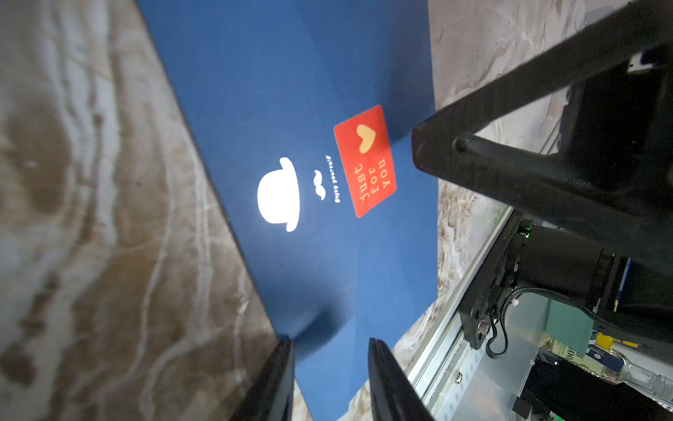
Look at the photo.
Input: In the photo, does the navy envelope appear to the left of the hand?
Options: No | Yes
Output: Yes
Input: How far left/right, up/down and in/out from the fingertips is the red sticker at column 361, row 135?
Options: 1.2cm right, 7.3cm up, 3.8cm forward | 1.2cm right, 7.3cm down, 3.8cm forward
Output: 1.2cm right, 7.3cm up, 3.8cm forward
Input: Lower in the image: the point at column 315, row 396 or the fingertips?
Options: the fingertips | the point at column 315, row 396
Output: the point at column 315, row 396
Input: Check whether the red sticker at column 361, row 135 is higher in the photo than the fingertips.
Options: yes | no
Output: yes
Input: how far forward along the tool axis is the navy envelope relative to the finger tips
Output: 2.0cm
